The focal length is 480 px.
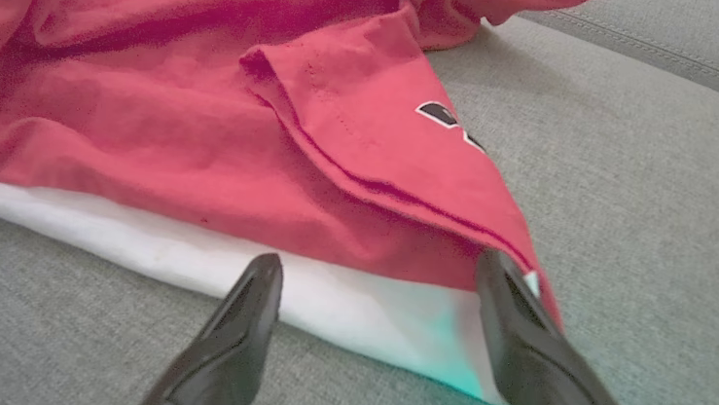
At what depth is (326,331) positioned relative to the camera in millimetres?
119

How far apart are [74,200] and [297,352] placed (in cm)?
7.9

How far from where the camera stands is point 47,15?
168mm

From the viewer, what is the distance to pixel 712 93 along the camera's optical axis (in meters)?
0.274

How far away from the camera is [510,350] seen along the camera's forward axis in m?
0.080

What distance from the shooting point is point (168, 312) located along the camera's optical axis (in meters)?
0.122

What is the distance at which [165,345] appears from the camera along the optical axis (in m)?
0.116

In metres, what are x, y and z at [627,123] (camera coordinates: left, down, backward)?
(-0.120, -0.036, -0.213)

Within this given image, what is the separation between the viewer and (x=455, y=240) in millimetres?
130

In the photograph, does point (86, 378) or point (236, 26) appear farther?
point (236, 26)

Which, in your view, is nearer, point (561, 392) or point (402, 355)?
point (561, 392)

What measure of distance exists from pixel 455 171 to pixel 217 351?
8.3 centimetres

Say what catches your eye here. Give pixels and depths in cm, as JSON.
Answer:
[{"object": "garment", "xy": [156, 33], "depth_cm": 18.0}]

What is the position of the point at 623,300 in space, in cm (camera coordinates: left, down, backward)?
(-7.9, 2.9, -13.9)

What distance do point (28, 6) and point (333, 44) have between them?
10.0 centimetres

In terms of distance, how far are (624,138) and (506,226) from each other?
0.120m

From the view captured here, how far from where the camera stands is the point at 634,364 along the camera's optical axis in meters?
0.125
